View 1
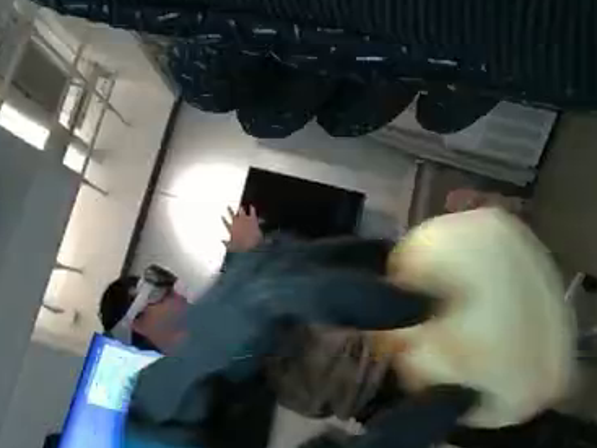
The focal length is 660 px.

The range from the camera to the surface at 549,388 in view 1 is 20 centimetres.
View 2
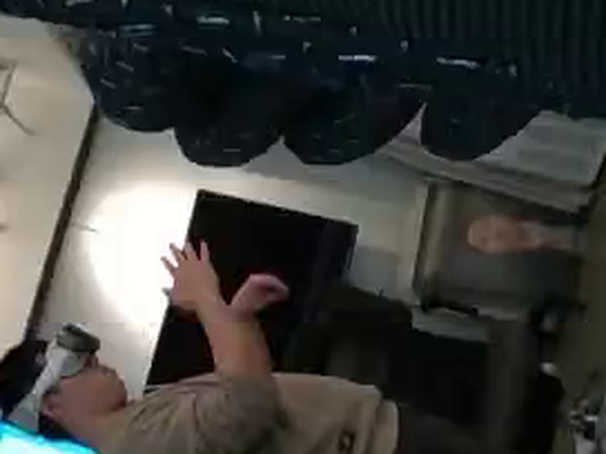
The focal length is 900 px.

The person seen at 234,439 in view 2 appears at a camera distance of 142 centimetres.
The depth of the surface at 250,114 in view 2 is 13 centimetres.
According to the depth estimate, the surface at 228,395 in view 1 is 21 centimetres from the camera.
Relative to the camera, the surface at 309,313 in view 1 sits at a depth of 19 centimetres.
